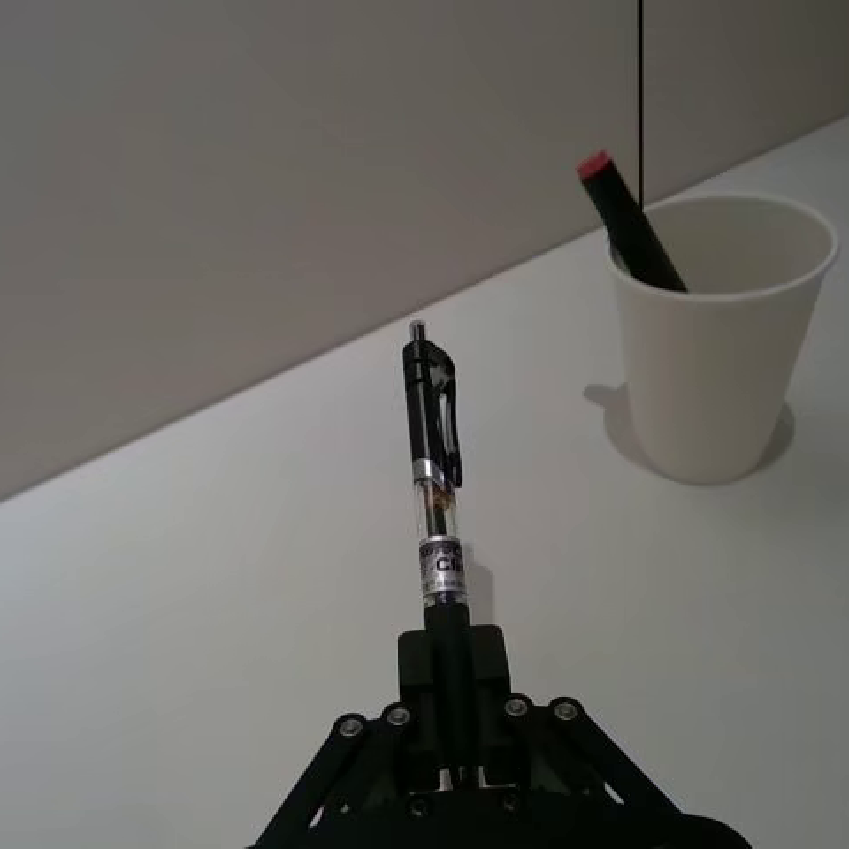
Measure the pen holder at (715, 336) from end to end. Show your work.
Actual span ≈ 12.1 cm
Endpoints: (649, 461), (743, 196)
Apparent span = √((743 - 649)² + (461 - 196)²) = 281 px
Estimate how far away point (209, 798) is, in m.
0.24
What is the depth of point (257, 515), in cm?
32.5
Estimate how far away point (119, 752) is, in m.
0.25
